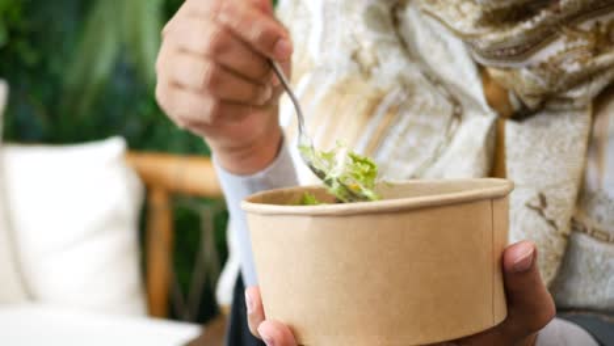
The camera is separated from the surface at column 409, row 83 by 85.5 centimetres.
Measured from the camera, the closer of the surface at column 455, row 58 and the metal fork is the metal fork.
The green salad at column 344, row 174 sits 60.8 centimetres from the camera.
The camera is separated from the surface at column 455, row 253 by 55.4 centimetres.
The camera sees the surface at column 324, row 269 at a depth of 55.1 centimetres.
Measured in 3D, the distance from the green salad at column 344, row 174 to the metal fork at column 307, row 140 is 9.6 centimetres.
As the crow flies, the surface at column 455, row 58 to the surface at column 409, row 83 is 4.6 centimetres.
